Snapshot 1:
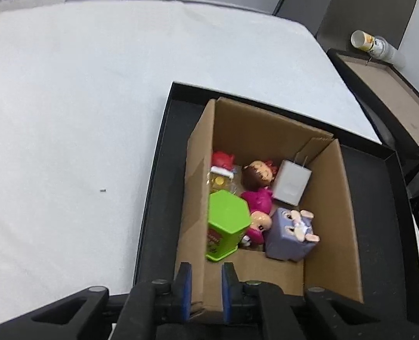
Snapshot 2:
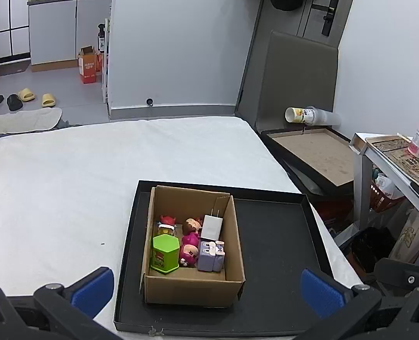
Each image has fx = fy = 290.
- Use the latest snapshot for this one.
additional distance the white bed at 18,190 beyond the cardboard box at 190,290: 200 mm.
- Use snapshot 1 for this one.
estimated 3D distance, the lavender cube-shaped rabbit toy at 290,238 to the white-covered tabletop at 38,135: 331 mm.
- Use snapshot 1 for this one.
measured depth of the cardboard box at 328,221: 292 mm.
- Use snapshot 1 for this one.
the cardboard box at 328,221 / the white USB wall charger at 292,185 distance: 64 mm.
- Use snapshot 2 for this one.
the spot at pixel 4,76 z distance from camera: 2329 mm.
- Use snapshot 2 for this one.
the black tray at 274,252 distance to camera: 589 mm.
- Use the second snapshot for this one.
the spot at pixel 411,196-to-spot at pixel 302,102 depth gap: 686 mm.
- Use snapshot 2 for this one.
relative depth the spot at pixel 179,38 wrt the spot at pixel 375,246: 815 mm.
